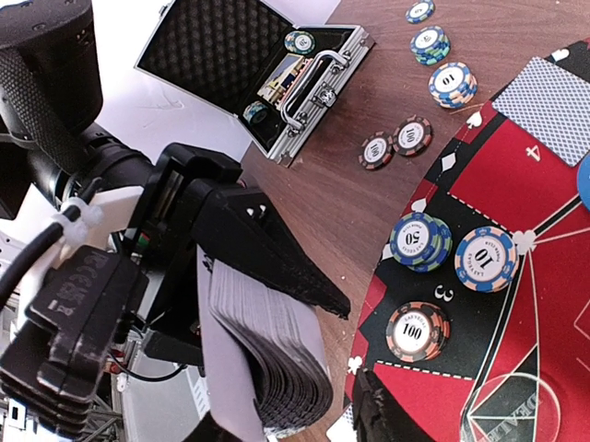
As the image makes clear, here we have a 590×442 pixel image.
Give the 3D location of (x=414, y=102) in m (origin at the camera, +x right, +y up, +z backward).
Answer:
(0.108, 0.110, -0.269)

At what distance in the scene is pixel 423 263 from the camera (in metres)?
0.203

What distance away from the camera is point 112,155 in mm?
137

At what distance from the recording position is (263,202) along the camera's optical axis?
157 mm

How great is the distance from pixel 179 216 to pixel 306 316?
0.063m

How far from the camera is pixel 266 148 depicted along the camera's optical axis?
0.396 m

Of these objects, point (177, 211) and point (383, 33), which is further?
point (383, 33)

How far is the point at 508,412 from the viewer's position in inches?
4.91

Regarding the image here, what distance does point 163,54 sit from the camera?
42.2 cm

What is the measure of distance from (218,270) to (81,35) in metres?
0.113

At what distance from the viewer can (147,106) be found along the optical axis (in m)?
0.483

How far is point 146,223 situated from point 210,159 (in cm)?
3.8

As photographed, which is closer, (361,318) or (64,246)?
(64,246)

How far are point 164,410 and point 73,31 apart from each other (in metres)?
0.567

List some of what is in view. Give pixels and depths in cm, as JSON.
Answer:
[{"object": "poker chips", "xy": [418, 331], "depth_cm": 18.2}]

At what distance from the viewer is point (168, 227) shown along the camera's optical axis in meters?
0.116

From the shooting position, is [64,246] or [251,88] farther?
[251,88]

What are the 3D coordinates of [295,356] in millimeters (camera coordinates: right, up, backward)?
(-1, -43, -91)
